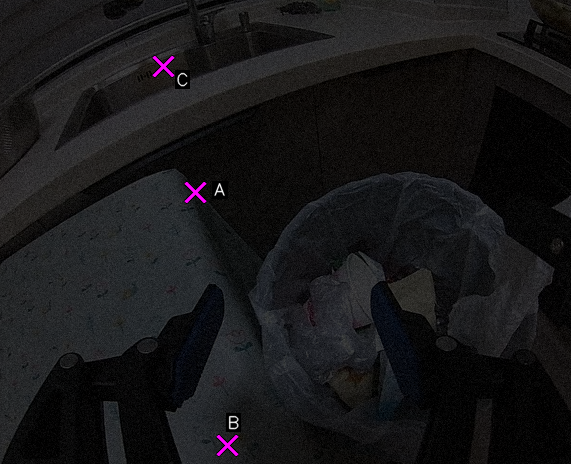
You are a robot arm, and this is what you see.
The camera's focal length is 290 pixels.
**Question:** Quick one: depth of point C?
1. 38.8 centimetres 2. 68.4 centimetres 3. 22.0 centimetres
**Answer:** 2.

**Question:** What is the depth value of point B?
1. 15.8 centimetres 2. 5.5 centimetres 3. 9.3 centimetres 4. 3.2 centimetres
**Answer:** 1.

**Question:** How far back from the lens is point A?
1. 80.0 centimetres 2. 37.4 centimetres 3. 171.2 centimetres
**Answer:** 2.

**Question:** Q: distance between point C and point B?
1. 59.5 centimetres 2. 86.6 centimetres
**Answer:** 2.

